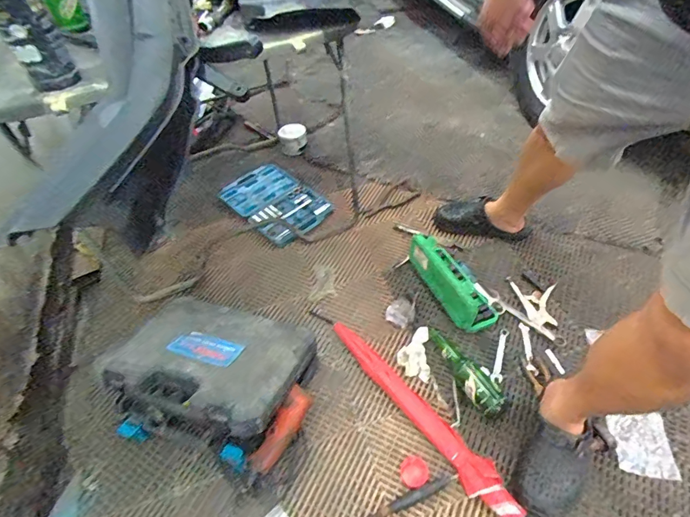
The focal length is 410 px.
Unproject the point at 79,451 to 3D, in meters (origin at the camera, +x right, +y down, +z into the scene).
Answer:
(-0.707, 0.516, 1.102)

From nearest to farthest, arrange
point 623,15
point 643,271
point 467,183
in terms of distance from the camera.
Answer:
point 623,15
point 643,271
point 467,183

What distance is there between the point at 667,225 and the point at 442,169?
2.318 ft

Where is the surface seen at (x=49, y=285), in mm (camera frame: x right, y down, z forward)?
(-924, 86, 1299)

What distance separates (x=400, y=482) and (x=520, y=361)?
1.350 feet

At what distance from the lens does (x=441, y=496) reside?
81.4 cm

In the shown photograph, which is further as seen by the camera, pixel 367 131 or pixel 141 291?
pixel 367 131

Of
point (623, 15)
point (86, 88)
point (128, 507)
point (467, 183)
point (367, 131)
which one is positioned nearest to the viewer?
point (623, 15)

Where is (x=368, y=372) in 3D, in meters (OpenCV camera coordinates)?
(0.059, 0.281, 1.010)

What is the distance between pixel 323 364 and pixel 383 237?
0.475 meters

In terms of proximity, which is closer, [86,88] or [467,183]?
[86,88]

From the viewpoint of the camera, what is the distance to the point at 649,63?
53.2cm

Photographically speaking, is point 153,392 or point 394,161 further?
point 394,161

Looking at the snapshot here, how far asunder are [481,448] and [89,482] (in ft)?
2.791

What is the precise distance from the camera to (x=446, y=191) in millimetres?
1416

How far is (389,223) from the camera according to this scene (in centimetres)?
135.8

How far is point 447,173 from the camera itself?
147.7 cm

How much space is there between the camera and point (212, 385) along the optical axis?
0.810m

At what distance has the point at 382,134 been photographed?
5.544ft

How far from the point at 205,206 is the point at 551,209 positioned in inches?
47.10

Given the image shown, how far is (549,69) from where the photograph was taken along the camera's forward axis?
1.517 meters

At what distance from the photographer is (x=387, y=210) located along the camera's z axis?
1.400 meters

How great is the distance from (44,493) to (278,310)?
2.300ft
